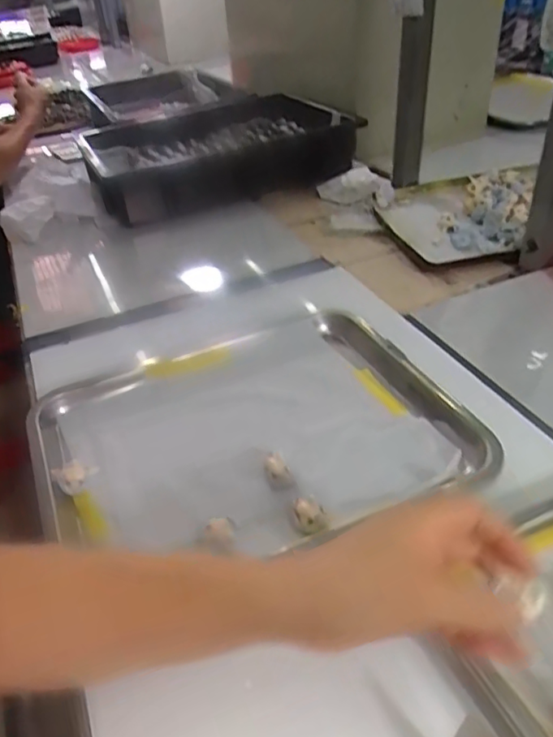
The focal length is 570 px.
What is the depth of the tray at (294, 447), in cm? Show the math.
Edge pixels: (43, 533), (465, 408)
Physical span: about 38.2 cm
Apparent span = sqrt((465 - 43)^2 + (533 - 408)^2) = 440 px
Depth = focal length * physical span / apparent span = 570 * 38.2 / 440 = 49.5 cm
